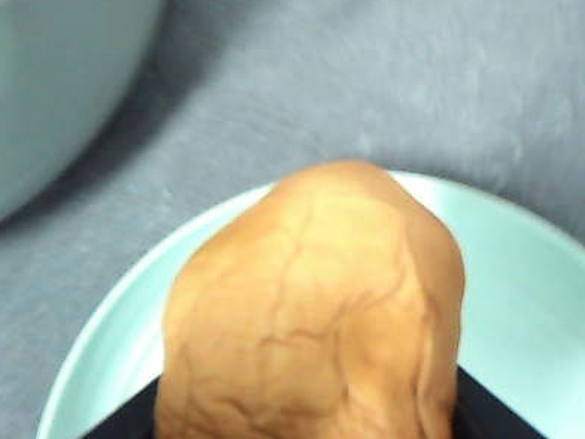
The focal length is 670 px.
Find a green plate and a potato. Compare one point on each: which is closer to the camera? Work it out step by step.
Green plate: at (563, 341), depth ≈ 21.2 cm
Potato: at (308, 396), depth ≈ 8.6 cm
Compare the depths: 8.6 < 21.2
Closer to the camera: potato
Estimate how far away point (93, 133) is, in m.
0.242
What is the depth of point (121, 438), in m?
0.096
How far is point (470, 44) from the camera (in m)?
0.251
